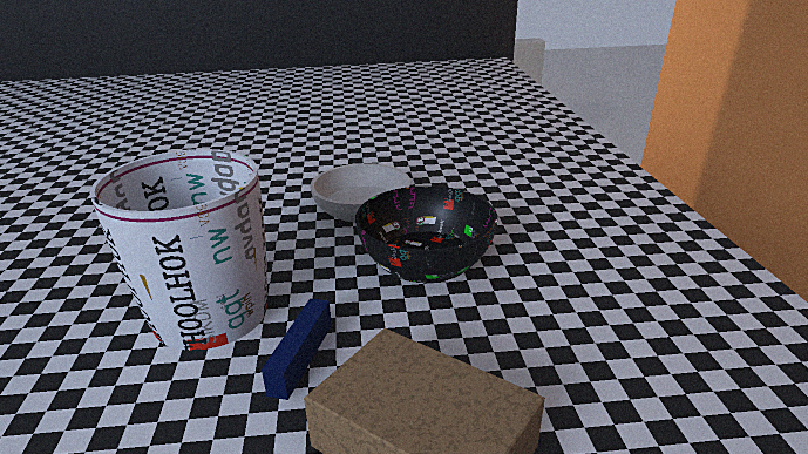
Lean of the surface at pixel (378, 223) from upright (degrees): 26
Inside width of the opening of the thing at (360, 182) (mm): 75
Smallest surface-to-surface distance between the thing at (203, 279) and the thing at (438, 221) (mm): 62
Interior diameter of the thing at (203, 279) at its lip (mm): 80
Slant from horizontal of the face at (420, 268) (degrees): 68
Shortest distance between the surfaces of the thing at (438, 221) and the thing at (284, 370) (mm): 50
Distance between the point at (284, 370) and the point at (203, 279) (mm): 64
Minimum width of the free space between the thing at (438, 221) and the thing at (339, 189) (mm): 9
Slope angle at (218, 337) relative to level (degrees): 81
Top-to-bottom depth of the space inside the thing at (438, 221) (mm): 31
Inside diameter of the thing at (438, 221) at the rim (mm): 92
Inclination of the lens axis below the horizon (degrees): 28
